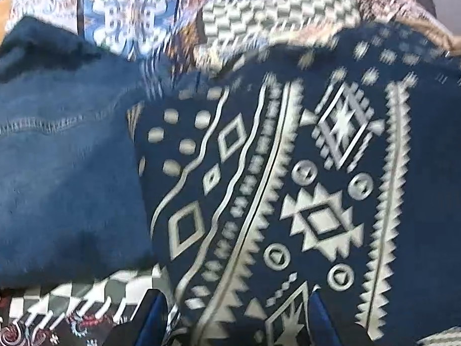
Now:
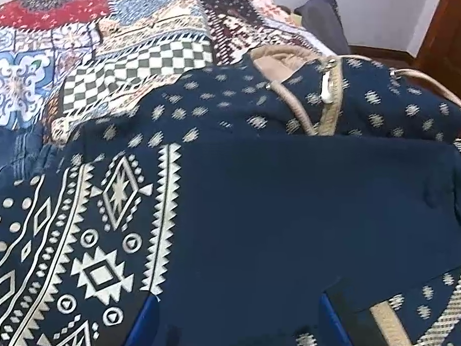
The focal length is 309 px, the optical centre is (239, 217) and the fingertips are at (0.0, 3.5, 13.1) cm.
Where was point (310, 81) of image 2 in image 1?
out of view
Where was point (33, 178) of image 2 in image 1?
[210, 92]
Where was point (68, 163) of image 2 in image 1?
[260, 81]
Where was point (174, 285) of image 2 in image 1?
[409, 244]
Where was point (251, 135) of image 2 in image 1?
out of view
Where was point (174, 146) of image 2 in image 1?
[402, 84]
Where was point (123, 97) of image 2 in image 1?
[286, 33]
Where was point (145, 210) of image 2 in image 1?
[375, 150]
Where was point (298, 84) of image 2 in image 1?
out of view
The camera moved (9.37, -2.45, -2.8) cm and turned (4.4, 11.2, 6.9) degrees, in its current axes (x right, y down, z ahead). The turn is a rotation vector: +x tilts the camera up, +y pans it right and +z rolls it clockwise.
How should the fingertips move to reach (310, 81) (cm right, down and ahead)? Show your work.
In image 1: out of view, so can't triangulate
Depth ≈ 21.0 cm
Right of the camera ≈ 5.4 cm
Down from the camera ≈ -10.2 cm
Offset = (right, down, depth) − fingertips = (5.4, -10.2, 21.0) − (0.0, 3.5, 13.1) = (5.4, -13.7, 7.9) cm
If I closed now, would that point be between the fingertips? no
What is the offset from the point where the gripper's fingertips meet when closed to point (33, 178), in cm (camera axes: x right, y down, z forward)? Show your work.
In image 1: (210, 92)
Lens distortion: too large to triangulate
Depth ≈ 18.6 cm
Right of the camera ≈ -14.9 cm
Down from the camera ≈ -2.9 cm
Offset = (right, down, depth) − fingertips = (-14.9, -2.9, 18.6) − (0.0, 3.5, 13.1) = (-14.9, -6.4, 5.5) cm
If I closed now, would that point be between the fingertips? no
